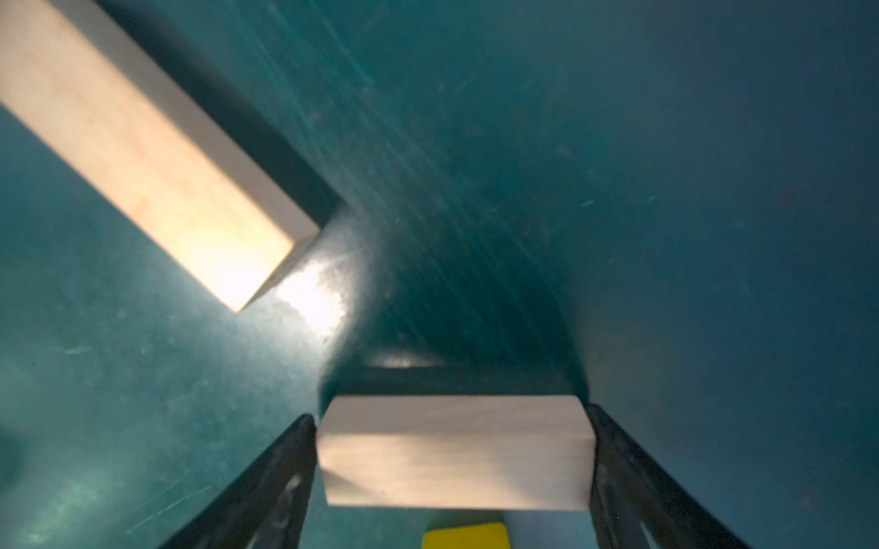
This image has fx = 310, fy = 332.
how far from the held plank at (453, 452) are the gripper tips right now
0.013m
